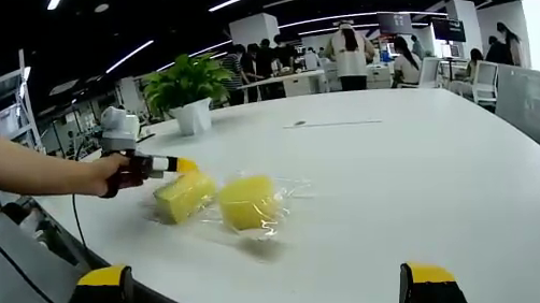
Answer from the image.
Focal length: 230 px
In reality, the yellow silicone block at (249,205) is 2.9 inches wide.
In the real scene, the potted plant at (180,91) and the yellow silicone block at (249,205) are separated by 27.2 inches, point to point.
